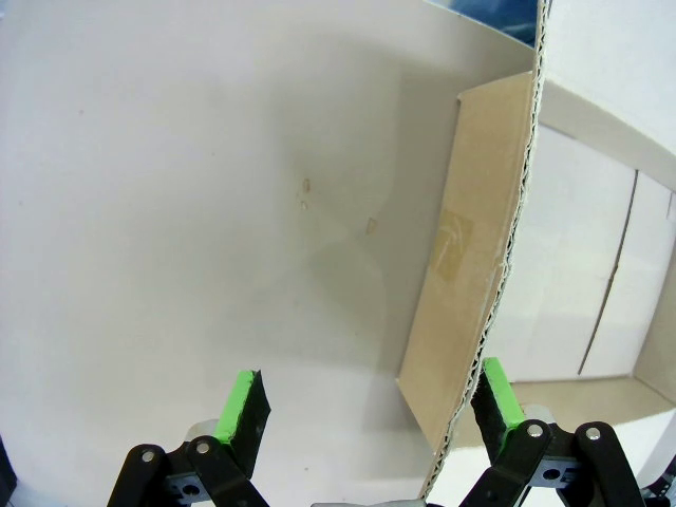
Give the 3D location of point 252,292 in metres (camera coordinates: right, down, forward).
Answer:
(-0.066, 0.025, 0.291)

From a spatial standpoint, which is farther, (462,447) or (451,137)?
(451,137)

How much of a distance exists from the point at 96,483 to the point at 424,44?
54.4cm

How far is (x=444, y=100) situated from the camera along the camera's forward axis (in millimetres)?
275

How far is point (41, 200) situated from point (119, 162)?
82 millimetres

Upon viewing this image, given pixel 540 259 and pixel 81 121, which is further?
pixel 540 259

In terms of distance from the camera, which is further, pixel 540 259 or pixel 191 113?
pixel 540 259

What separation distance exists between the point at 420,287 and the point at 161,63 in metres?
0.271

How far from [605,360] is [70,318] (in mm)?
569

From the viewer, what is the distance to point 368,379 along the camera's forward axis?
0.326m

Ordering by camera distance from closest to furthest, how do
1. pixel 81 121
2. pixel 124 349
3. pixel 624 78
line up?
pixel 624 78
pixel 81 121
pixel 124 349

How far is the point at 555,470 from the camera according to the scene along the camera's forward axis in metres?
0.084

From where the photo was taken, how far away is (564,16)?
0.167 metres

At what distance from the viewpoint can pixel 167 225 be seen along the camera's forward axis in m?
0.268

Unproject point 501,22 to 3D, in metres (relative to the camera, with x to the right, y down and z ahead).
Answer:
(0.141, -0.204, 0.265)

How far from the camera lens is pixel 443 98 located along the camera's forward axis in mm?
274

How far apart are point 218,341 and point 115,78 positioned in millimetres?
225

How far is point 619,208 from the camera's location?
1.059 ft

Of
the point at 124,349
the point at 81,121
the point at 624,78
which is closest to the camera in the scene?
the point at 624,78

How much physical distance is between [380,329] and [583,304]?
0.224m

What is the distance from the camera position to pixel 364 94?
0.266m

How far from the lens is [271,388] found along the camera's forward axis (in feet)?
1.032

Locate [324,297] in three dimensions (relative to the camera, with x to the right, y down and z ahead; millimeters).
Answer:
(-10, 30, 301)
